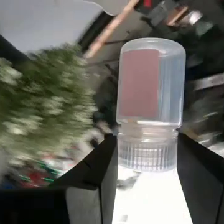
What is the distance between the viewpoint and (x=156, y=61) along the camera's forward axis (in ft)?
0.333

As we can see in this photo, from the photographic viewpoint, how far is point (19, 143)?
29.2 cm

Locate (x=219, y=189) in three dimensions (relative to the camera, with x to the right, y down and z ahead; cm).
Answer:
(3.3, 2.4, 5.9)

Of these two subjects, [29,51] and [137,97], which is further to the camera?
[29,51]

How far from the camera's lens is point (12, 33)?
14.46 inches

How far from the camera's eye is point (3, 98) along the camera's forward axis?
270mm

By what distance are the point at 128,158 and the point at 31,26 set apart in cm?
36.8

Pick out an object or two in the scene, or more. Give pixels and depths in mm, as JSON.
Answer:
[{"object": "medicine bottle", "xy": [149, 102], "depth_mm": 103}]

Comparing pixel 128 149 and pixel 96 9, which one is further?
pixel 96 9

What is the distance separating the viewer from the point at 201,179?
2.79 inches

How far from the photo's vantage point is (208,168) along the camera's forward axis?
6.6cm

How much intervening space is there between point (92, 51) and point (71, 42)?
135 mm

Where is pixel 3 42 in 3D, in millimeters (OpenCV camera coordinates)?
(-158, -102, 310)

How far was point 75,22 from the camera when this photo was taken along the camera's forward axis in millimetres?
483

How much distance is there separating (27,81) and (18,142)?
0.283 ft

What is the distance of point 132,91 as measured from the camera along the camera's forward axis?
0.106 m

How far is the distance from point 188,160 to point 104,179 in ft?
0.119

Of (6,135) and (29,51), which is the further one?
(29,51)
